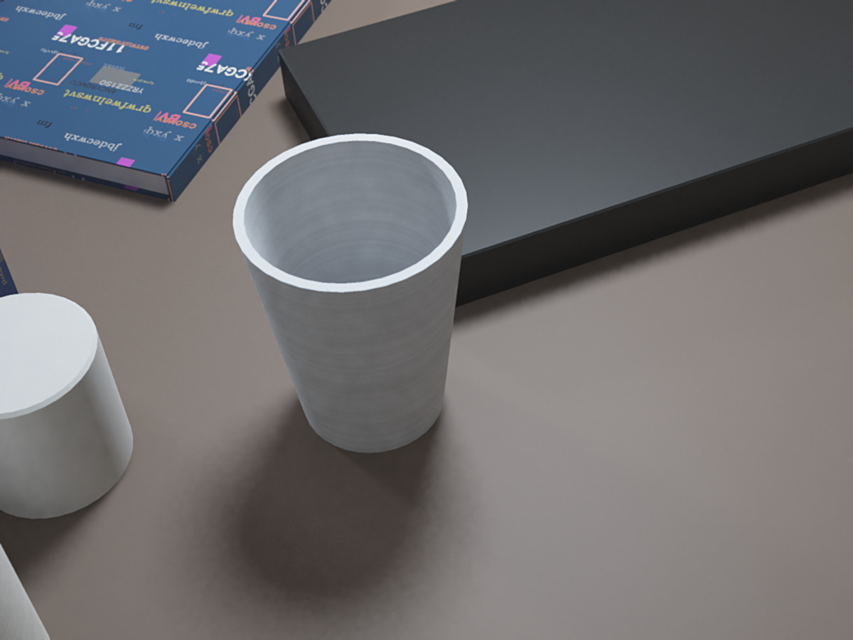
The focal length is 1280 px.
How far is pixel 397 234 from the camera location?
40.3cm

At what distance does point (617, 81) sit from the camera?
49.6 cm

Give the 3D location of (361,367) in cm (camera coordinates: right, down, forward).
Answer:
(-1.9, 1.4, 36.9)

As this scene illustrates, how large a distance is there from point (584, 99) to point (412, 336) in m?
0.166

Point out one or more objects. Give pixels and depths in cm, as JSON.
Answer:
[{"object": "cup", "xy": [355, 234], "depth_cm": 40.6}]

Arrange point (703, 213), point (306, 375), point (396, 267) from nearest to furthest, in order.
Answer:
point (306, 375) → point (396, 267) → point (703, 213)

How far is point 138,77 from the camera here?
0.531 m

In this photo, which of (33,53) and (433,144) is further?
(33,53)

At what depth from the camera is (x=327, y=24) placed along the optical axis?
575 millimetres

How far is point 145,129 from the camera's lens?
0.507 meters

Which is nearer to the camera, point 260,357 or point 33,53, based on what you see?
point 260,357

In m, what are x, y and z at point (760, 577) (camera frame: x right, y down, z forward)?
(0.097, 0.075, 0.370)

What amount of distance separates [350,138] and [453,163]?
89 mm

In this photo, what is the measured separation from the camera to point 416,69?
0.508 metres

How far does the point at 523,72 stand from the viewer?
50.3 centimetres

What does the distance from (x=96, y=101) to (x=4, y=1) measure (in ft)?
0.314

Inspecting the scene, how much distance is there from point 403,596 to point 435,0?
310 millimetres

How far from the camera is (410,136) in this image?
0.479 m
